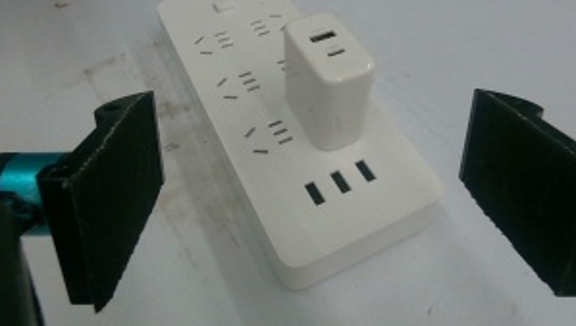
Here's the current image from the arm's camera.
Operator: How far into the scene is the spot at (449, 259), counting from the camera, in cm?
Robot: Around 21 cm.
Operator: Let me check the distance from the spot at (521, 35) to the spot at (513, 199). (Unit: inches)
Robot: Around 10 in.
